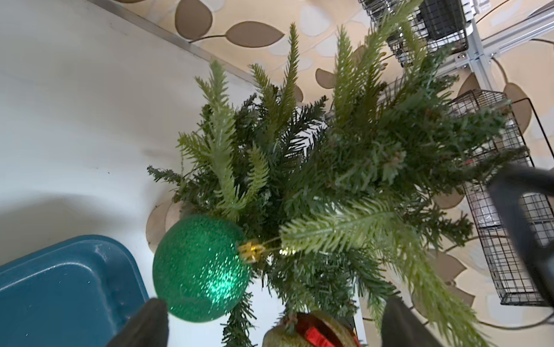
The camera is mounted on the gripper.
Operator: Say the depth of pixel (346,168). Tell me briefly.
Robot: The camera's distance to pixel (346,168) comes out to 0.190 meters.
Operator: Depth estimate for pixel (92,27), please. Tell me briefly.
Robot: The depth of pixel (92,27) is 0.409 meters.
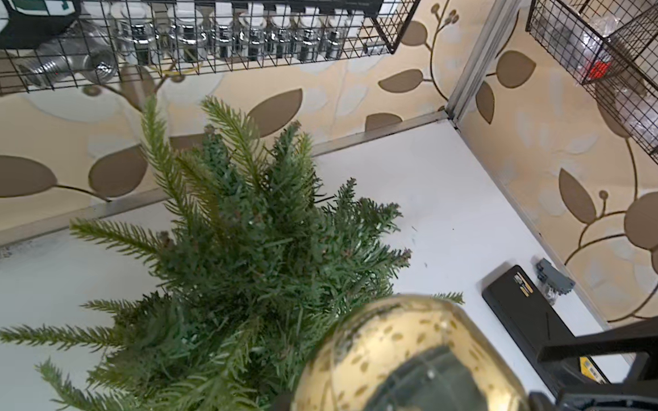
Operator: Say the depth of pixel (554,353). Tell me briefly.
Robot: The camera's distance to pixel (554,353) comes out to 0.206 meters.
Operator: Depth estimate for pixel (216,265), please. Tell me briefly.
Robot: The depth of pixel (216,265) is 0.217 meters.
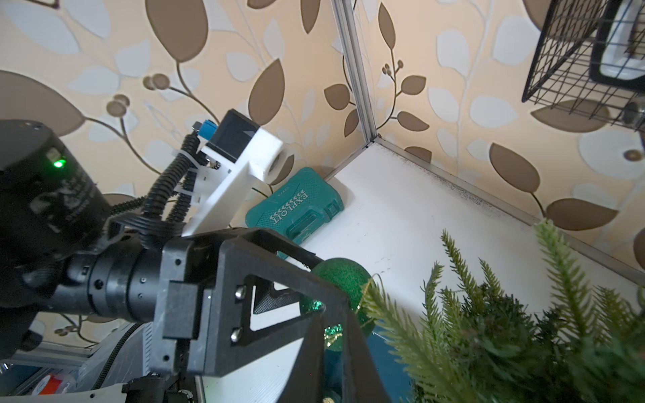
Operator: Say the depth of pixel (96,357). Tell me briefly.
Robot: The camera's distance to pixel (96,357) comes out to 0.605 meters.
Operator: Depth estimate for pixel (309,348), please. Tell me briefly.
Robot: The depth of pixel (309,348) is 0.072 meters.
